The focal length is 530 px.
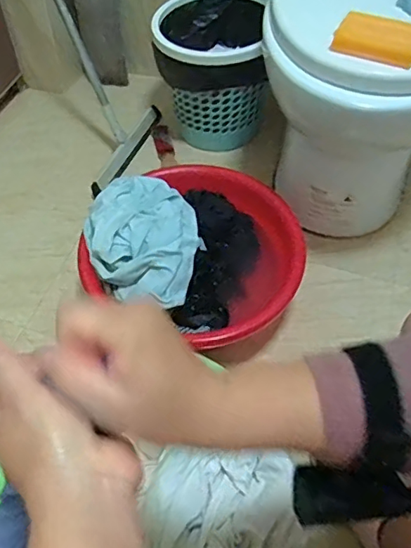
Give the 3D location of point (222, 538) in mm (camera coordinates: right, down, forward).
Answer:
(14, 280, 613)

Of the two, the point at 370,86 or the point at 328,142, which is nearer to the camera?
the point at 370,86

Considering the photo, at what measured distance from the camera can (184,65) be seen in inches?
38.66

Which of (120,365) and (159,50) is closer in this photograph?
(120,365)

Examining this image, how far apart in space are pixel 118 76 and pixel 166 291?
70.9cm

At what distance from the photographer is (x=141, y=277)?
0.810 metres

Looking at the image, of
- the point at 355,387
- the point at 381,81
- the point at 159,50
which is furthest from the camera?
the point at 159,50

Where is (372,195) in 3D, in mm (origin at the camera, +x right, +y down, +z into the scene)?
(298, -147, 980)

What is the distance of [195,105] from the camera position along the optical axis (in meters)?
1.057

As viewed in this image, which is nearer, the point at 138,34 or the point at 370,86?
the point at 370,86

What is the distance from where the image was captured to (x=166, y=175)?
974 millimetres

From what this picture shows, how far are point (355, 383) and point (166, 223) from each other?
1.757 feet

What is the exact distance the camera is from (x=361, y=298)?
984mm

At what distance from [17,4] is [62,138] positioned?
0.319m

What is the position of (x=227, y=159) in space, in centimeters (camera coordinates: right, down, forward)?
(4.6, -25.5, 115.0)

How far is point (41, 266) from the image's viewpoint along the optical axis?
98.0 cm

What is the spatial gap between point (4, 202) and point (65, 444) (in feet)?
2.896

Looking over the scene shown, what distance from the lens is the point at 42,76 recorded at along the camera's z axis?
123.3cm

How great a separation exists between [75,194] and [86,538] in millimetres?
874

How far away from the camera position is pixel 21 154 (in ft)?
3.778

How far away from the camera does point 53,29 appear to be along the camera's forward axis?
3.677 ft

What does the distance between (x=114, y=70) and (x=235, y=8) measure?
13.60 inches

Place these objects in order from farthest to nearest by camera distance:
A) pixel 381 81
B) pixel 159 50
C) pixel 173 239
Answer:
pixel 159 50 > pixel 173 239 > pixel 381 81
